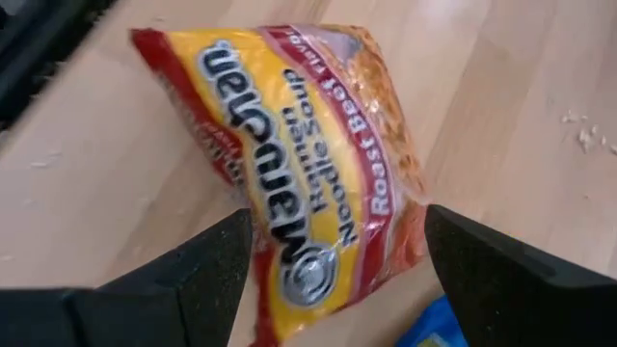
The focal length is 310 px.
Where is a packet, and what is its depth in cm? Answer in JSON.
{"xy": [308, 173], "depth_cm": 10.8}
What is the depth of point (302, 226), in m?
0.104
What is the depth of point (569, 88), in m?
0.212
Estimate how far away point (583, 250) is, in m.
0.193
